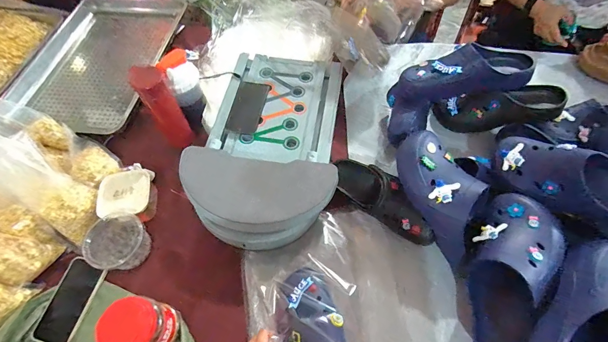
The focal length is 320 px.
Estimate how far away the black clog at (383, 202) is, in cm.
68.5
